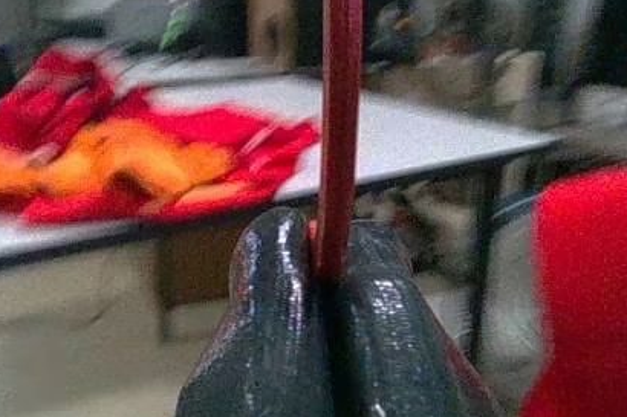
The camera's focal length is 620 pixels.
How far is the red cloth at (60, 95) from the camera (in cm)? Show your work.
Real size: about 14.0 cm
Opposite edges: (9, 147), (97, 59)
Apparent size = sqrt((97 - 9)^2 + (147 - 59)^2) = 124 px
Distance from the camera = focal length * real size / apparent size = 620 * 14.0 / 124 = 70.0 cm
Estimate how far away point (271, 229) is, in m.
0.084
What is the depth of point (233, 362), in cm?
6.3
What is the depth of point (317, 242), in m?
0.079
